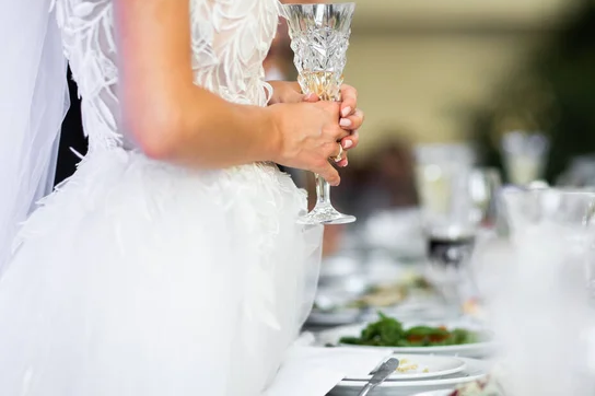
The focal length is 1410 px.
[INFO] larger physical object the white plate at 431,349 or the stemmed glassware at 321,74: The stemmed glassware.
